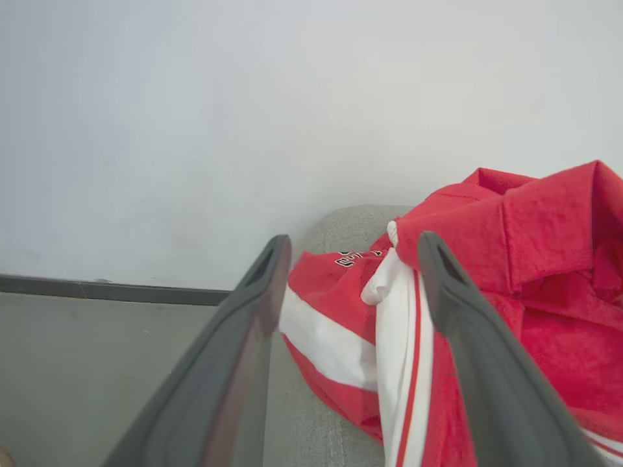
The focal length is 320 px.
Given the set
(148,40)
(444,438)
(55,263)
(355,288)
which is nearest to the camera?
(444,438)

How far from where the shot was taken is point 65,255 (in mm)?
453

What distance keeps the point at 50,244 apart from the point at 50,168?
11.0 centimetres

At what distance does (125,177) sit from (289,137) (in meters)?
0.20

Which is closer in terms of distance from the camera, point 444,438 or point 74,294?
point 444,438

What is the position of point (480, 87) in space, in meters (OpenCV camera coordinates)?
(0.200, -0.173, 0.376)

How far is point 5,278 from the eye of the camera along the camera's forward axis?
0.46 metres

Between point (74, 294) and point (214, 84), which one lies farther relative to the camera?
point (74, 294)

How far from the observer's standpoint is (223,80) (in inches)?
14.26

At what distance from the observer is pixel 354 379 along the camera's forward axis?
0.611 feet

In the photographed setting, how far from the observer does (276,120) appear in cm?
38.7

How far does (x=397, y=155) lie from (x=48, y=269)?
49.9 centimetres

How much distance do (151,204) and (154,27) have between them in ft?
0.64

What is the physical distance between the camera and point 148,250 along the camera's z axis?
1.519 feet

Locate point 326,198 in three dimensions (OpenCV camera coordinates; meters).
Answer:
(0.022, -0.048, 0.445)

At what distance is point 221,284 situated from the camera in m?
0.51

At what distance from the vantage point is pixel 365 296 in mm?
218

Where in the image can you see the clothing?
(571,292)
